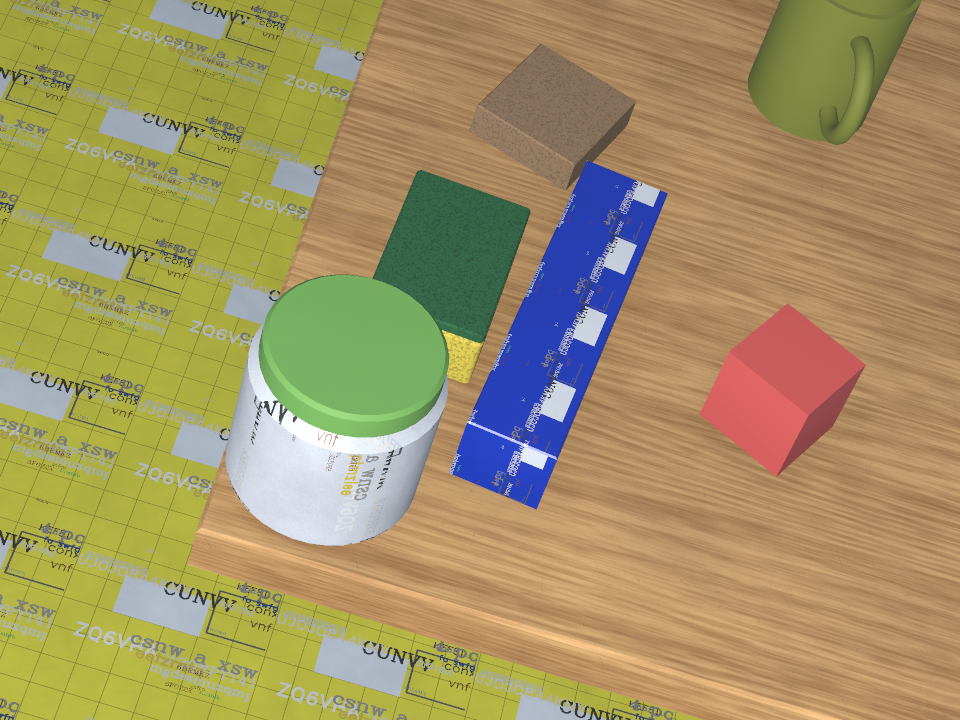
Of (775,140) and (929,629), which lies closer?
(929,629)

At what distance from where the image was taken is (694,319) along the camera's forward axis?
4.081ft

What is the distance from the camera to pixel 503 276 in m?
1.182

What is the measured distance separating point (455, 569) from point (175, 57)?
1568 mm

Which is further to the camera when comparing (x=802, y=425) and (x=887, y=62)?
(x=887, y=62)

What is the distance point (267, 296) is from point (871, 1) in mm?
1153

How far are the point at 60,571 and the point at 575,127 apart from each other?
1018mm

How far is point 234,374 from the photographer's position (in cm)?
234.3

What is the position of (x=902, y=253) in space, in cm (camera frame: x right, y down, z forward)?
(22.4, -5.6, 130.8)

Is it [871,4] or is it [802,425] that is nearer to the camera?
[802,425]

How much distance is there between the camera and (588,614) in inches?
43.85

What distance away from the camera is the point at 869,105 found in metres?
1.347

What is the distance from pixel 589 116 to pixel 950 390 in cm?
23.4

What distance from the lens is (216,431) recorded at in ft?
7.530

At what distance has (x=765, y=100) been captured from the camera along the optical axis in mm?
1347

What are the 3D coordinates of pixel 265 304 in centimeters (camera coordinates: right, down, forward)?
(-20.9, -5.4, 240.6)

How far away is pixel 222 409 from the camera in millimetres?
2313
